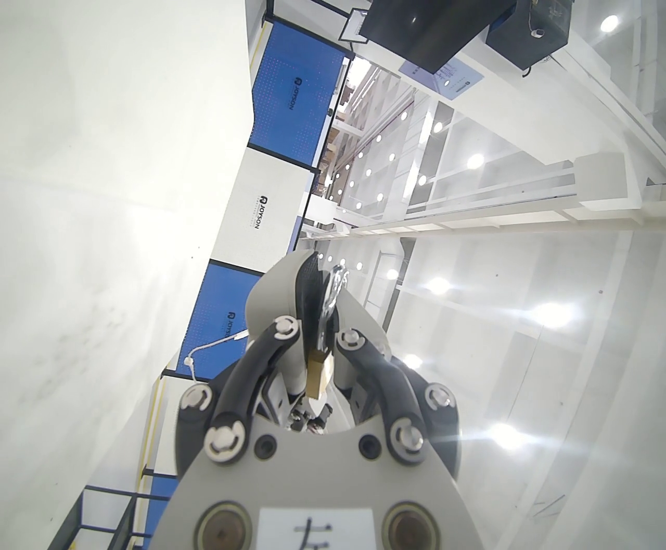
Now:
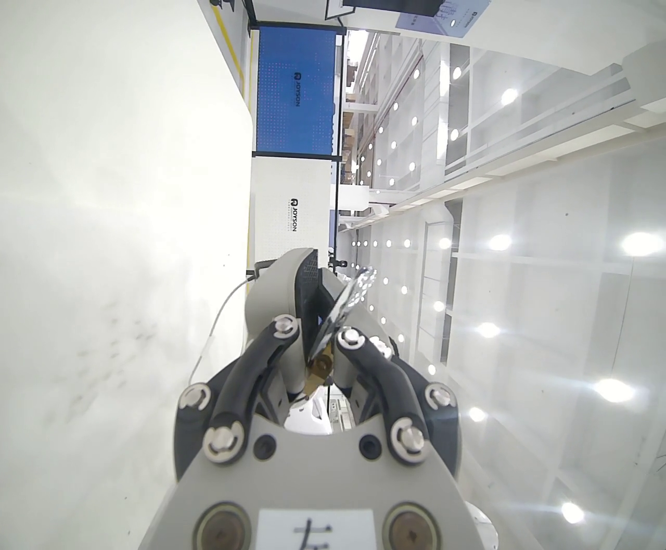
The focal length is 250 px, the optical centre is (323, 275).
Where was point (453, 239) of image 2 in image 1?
[400, 273]
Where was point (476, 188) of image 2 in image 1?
[429, 233]
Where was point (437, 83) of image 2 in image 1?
[419, 130]
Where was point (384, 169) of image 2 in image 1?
[354, 192]
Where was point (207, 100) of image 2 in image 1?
[225, 101]
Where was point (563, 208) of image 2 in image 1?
[495, 269]
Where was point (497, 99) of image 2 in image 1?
[464, 161]
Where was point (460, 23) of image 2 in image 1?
[453, 86]
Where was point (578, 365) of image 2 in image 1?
[480, 407]
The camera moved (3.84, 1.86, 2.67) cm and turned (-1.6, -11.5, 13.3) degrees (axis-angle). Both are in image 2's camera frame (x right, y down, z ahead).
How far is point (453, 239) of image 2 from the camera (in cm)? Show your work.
Same point in image 1: (400, 273)
Lens distortion: small
With the camera's turn undone = (400, 273) rotated by (1.6, 11.5, -13.3) degrees = (455, 240)
Parallax in x = 455 - 453 = 2 px, too small to triangulate
Depth ≈ 645.9 cm
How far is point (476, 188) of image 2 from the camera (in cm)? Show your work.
Same point in image 1: (429, 233)
Lens distortion: small
With the camera's turn undone = (429, 233) rotated by (1.6, 11.5, -13.3) degrees = (480, 188)
Parallax in x = 480 - 476 = 4 px, too small to triangulate
Depth ≈ 587.5 cm
